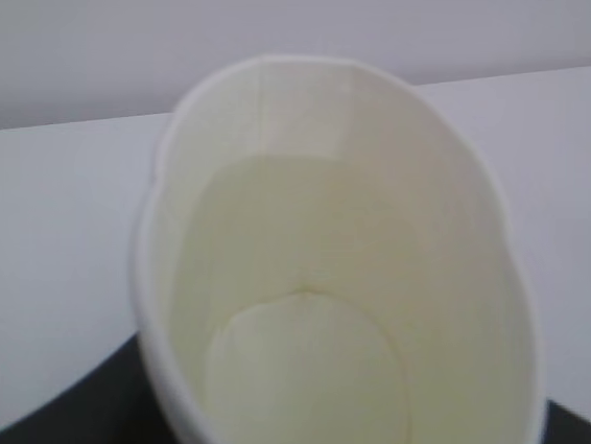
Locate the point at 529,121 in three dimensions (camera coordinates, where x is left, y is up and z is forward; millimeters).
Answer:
(-201, 86, 444)

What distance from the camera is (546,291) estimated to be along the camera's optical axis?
28.8 cm

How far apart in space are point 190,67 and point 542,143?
11.14 inches

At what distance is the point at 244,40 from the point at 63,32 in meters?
0.122

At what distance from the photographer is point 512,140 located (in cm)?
41.3

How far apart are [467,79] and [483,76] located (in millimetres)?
23

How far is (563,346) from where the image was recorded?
0.261 m

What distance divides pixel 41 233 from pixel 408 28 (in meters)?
0.331

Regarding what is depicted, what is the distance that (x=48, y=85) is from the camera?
33.3 cm

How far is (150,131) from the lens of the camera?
338 mm

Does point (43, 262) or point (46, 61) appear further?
point (46, 61)

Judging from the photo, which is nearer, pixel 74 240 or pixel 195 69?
pixel 74 240

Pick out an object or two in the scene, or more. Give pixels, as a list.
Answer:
- cup (330,279)

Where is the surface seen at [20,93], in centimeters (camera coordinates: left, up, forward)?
(17.7, 8.3, 32.8)

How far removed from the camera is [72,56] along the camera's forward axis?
0.325 metres

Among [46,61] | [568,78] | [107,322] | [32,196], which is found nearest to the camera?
[107,322]

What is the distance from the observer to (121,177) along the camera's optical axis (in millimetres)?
299

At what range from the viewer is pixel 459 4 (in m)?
0.437
